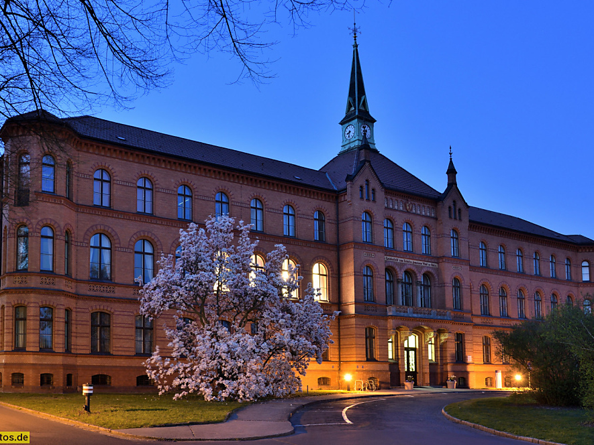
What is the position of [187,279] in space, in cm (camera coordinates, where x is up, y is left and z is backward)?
(-263, 507, -3048)

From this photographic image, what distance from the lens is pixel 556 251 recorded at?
63836 mm

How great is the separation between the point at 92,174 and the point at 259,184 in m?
11.4

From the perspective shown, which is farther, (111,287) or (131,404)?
(111,287)

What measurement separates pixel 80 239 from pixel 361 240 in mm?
19386

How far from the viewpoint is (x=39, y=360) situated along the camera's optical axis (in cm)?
3193

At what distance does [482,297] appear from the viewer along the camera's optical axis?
56382 millimetres

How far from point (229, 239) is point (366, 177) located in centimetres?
1748

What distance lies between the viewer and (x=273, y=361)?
31.3 metres

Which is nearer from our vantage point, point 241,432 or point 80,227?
point 241,432

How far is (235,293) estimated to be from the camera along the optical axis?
3085 cm

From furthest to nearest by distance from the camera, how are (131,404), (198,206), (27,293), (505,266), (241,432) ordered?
(505,266)
(198,206)
(27,293)
(131,404)
(241,432)

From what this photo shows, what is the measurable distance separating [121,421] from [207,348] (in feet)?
32.8

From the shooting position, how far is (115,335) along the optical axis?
3530cm

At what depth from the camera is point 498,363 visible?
5550 cm

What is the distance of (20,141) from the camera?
8.85 m

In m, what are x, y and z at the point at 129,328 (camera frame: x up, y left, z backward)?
(-5.80, 9.12, -35.89)

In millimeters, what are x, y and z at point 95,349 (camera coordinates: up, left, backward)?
(-6704, 10613, -34673)

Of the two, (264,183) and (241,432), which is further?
(264,183)

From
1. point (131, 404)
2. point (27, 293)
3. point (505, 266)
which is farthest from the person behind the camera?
point (505, 266)

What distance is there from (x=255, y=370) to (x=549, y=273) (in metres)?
42.8

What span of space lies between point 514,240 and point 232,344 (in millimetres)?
39082

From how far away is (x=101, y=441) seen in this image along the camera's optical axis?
50.3 feet
